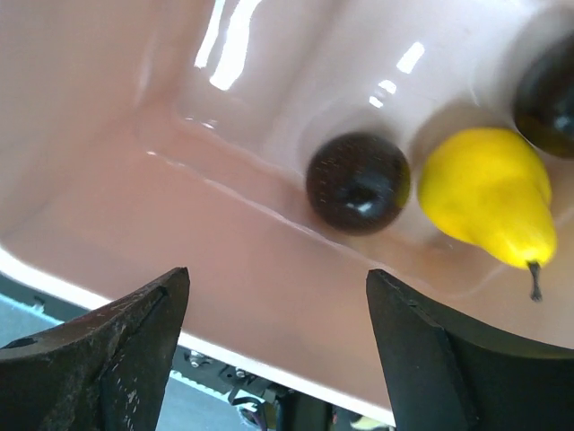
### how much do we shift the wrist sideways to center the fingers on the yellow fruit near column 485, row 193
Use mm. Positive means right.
+116

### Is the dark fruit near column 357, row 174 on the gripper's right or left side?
right

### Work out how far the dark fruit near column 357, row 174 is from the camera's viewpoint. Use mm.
201

